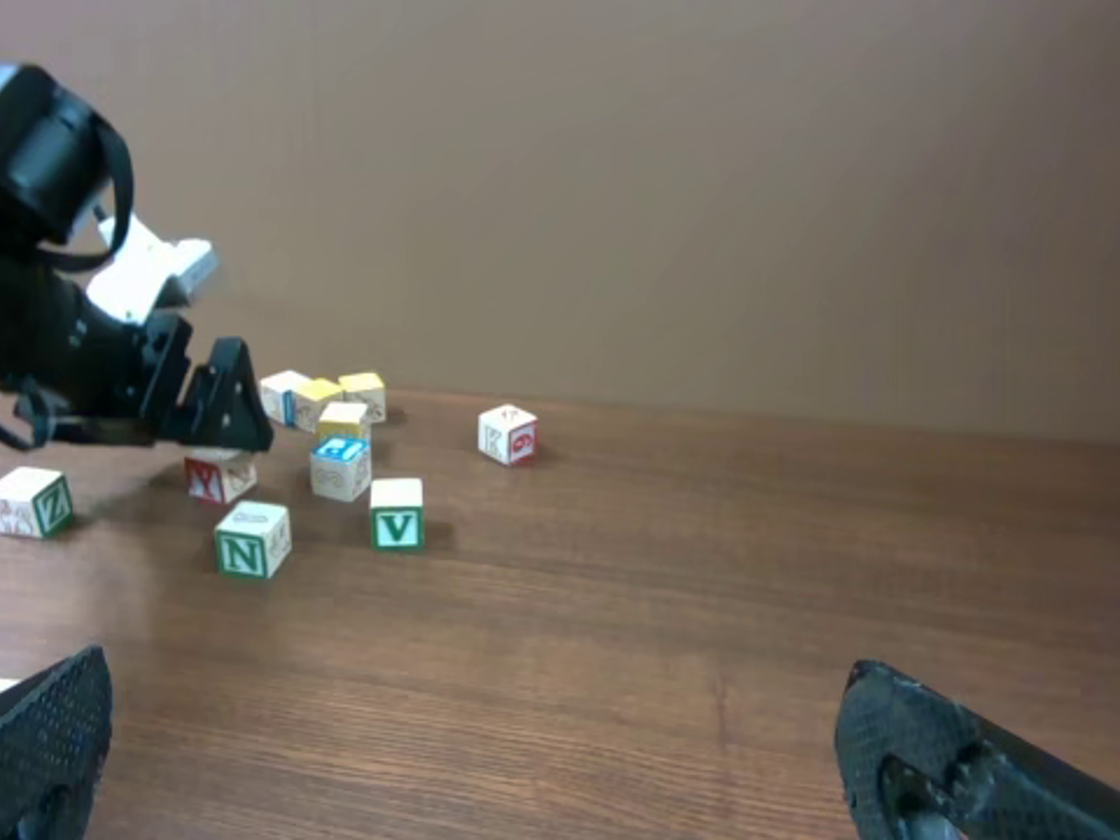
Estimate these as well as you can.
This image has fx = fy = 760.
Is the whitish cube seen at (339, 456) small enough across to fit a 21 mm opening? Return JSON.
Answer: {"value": false}
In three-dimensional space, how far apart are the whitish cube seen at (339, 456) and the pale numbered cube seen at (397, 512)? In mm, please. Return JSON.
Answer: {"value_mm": 72}
